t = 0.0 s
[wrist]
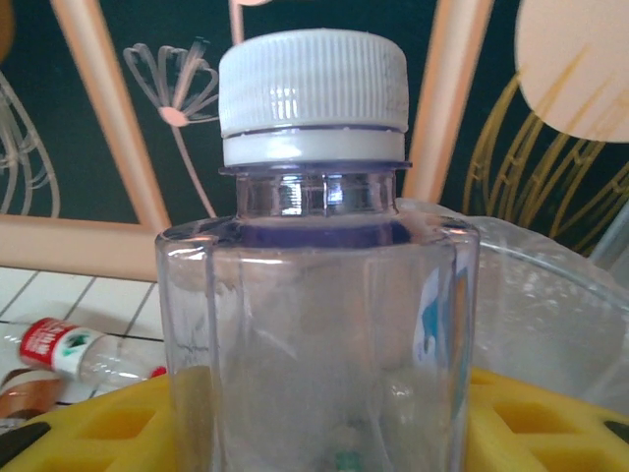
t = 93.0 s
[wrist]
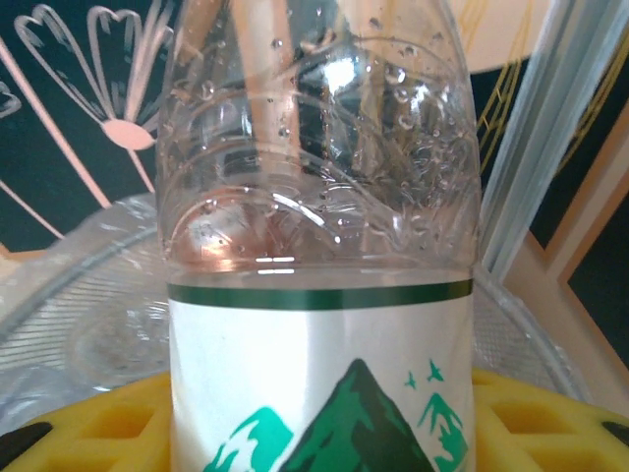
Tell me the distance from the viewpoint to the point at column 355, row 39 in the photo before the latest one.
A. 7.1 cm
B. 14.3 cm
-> A. 7.1 cm
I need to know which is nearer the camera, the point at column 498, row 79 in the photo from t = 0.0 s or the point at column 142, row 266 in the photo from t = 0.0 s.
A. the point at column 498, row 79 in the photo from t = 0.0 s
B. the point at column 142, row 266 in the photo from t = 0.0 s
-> A. the point at column 498, row 79 in the photo from t = 0.0 s
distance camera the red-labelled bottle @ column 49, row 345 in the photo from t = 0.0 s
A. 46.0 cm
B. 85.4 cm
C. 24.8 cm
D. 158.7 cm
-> A. 46.0 cm
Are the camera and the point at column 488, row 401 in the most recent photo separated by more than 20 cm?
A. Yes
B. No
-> B. No
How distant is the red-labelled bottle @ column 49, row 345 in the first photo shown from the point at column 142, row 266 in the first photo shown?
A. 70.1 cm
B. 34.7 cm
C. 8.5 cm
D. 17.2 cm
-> D. 17.2 cm
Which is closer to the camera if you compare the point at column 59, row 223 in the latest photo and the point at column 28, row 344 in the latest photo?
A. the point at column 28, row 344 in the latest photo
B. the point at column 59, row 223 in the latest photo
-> A. the point at column 28, row 344 in the latest photo
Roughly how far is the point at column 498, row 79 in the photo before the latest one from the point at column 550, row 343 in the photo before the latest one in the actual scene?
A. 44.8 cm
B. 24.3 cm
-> B. 24.3 cm
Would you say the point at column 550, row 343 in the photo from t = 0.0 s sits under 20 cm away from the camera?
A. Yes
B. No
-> B. No
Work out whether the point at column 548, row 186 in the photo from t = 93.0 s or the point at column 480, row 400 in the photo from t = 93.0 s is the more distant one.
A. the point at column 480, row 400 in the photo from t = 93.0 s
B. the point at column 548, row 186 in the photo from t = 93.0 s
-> B. the point at column 548, row 186 in the photo from t = 93.0 s
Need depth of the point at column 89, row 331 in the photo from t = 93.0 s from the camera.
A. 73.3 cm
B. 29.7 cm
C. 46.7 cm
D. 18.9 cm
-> D. 18.9 cm
